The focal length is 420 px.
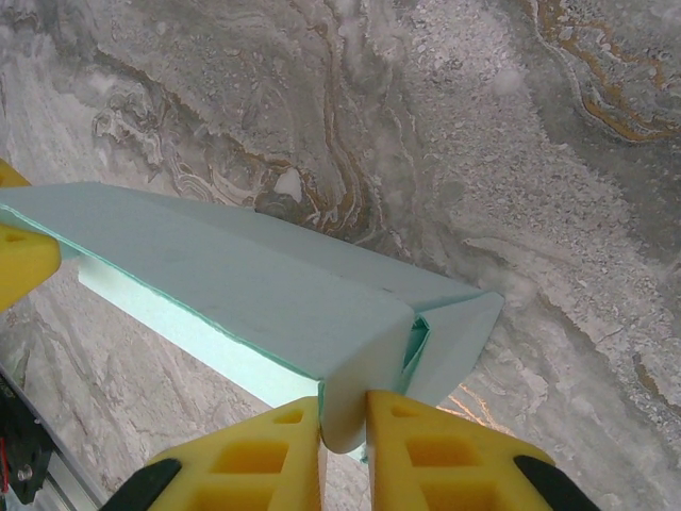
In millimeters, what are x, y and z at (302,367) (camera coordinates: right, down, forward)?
(-7, 20, 76)

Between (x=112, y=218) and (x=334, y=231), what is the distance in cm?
12.2

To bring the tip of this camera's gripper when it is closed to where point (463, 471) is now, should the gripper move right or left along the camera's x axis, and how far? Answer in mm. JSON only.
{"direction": "right", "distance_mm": 17}

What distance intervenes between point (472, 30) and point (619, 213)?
10.7 cm

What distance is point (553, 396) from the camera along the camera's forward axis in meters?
0.175

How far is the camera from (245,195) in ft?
0.874

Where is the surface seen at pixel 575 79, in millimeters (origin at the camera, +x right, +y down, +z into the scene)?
(99, -75, 174)

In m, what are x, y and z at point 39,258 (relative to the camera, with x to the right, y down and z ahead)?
(-0.110, 0.001, 0.149)

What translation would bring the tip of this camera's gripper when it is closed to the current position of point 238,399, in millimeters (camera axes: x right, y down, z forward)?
(-67, 57, 172)

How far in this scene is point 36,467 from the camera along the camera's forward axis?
1.256ft

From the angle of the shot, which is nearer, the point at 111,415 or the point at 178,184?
the point at 178,184

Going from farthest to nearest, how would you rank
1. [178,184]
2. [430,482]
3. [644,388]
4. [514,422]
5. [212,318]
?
1. [178,184]
2. [514,422]
3. [644,388]
4. [212,318]
5. [430,482]

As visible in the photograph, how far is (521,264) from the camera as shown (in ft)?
0.601

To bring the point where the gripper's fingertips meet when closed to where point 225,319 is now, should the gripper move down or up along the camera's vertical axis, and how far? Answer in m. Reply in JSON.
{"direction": "up", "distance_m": 0.022}

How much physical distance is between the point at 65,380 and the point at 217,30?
32.5 cm

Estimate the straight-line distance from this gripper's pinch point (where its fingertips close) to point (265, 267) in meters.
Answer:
0.042

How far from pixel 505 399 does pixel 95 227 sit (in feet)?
0.577

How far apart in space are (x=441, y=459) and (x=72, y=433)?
40.4 centimetres

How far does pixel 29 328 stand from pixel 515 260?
0.450 meters

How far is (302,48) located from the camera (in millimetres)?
246

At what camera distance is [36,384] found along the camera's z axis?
1.300 ft

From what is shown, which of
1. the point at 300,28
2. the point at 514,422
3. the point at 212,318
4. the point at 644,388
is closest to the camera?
the point at 212,318

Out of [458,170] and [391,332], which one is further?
[458,170]

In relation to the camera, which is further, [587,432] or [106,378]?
[106,378]

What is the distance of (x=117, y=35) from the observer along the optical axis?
341 mm

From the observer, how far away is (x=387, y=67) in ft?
0.714

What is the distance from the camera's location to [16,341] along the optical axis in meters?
0.418
